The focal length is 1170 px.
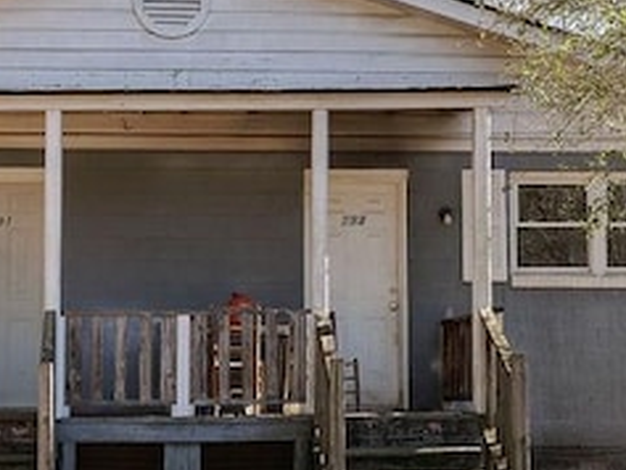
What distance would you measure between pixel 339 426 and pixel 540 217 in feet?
10.3

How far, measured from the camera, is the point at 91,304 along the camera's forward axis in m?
10.0

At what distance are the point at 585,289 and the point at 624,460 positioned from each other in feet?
4.87

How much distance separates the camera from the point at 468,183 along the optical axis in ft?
33.9

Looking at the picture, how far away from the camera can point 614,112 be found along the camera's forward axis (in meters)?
8.79

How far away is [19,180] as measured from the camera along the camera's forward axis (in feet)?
33.2

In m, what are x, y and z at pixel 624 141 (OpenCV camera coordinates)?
(2.51, -0.76, 9.93)

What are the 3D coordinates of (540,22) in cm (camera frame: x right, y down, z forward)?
(168, -160, 908)

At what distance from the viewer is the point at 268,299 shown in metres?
10.2

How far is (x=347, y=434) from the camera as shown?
8901mm

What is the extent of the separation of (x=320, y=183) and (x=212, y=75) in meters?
1.52

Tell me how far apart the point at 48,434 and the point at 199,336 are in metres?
1.61

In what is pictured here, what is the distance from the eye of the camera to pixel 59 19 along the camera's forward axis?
976 cm

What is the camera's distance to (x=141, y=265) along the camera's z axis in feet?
33.0

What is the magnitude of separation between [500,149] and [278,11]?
7.27 ft

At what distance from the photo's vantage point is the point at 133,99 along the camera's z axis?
8913 millimetres

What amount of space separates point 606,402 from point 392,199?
249 centimetres

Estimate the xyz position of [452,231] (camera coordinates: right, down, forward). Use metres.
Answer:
(1.19, -0.03, 10.37)
